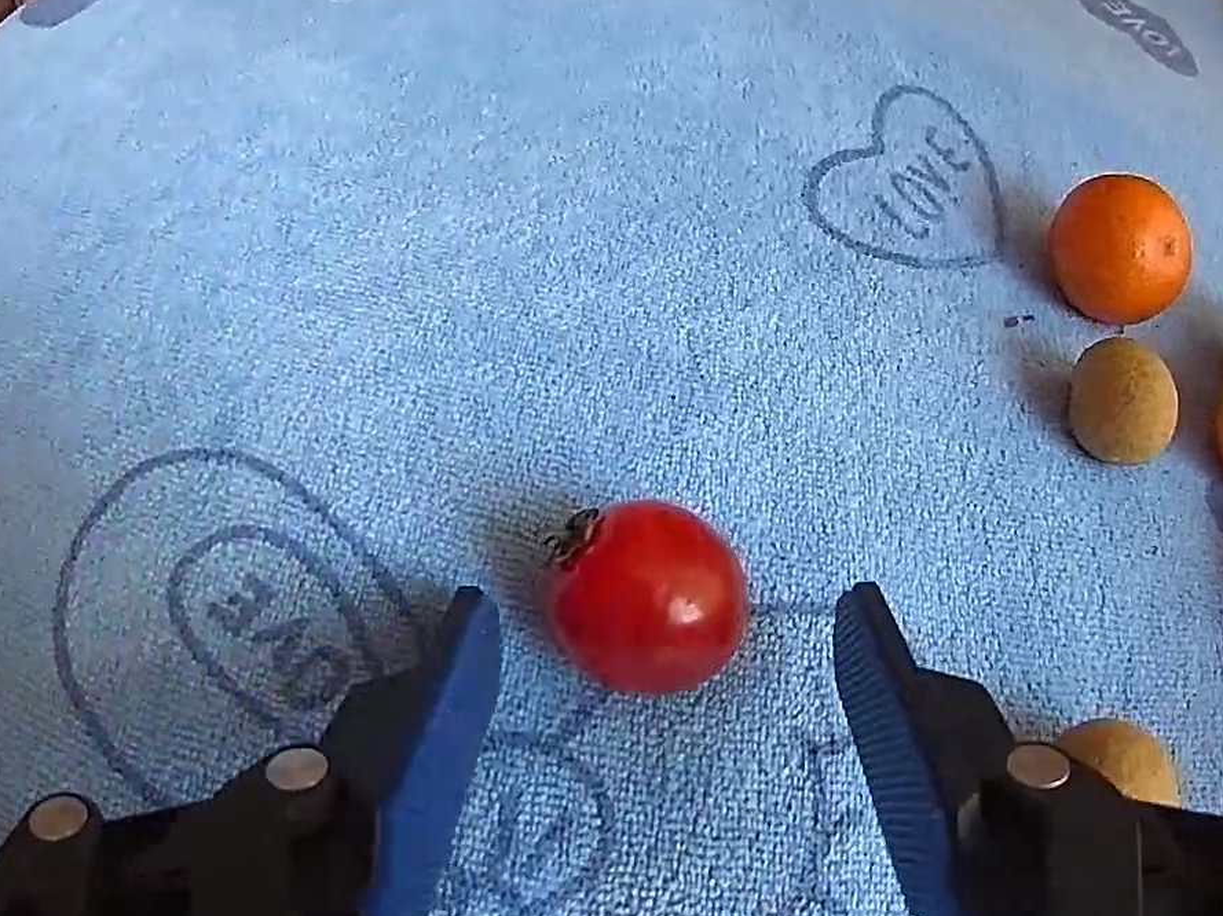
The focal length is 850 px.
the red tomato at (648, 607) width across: 1.1 in
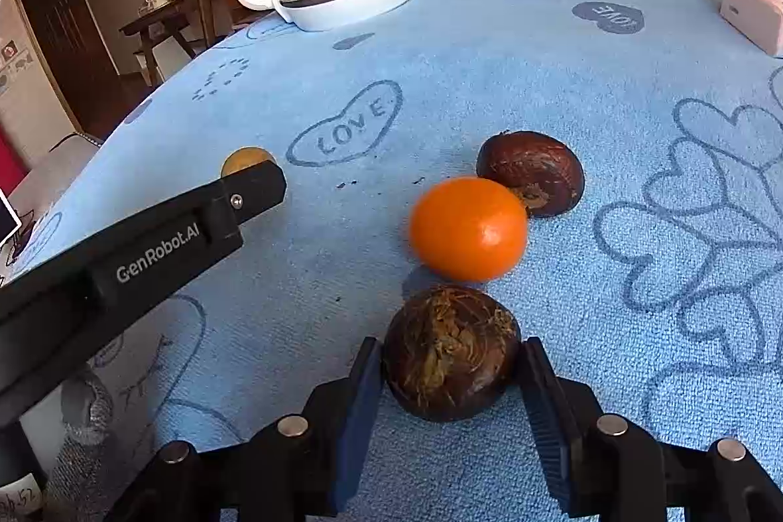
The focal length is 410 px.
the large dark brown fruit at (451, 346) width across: 1.5 in
